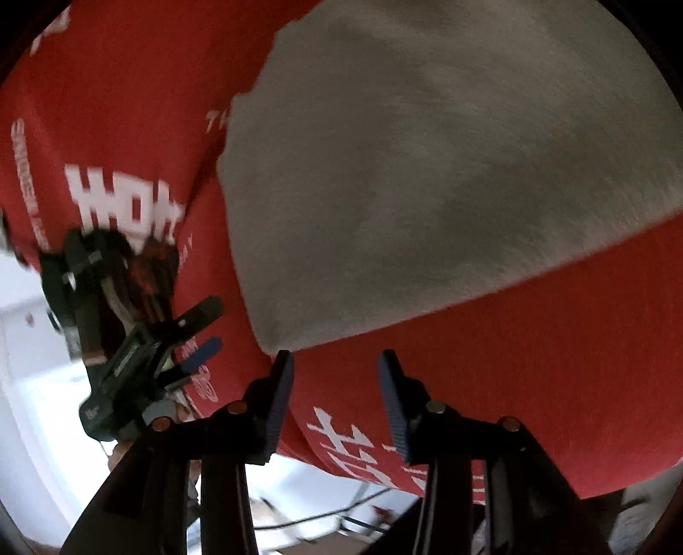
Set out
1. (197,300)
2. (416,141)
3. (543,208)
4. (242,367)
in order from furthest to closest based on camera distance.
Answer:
(197,300), (242,367), (416,141), (543,208)

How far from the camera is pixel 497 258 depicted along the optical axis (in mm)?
89

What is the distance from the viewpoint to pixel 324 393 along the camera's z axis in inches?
7.89

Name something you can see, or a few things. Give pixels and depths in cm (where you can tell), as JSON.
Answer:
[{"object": "pale floor", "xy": [43, 363]}, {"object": "red cloth", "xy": [555, 350], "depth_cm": 9.2}, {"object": "grey garment", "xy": [448, 171], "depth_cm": 9.7}]

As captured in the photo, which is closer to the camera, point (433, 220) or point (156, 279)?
point (433, 220)

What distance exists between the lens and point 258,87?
0.193 metres

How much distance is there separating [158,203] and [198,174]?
136 mm

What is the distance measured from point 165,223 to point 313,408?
1.594ft

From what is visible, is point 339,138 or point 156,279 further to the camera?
point 156,279

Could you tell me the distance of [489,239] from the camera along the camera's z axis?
0.294ft

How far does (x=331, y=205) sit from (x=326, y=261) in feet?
0.104

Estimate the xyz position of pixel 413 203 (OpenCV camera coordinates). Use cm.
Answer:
(3.5, -3.9, 11.1)

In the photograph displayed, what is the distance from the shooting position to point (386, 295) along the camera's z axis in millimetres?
126

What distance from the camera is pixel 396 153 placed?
0.372 ft

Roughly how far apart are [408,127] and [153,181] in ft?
1.379

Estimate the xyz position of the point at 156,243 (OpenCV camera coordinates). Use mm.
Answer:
(-397, -103, 482)

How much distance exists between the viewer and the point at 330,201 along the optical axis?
14.5 cm

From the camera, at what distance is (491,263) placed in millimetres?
92
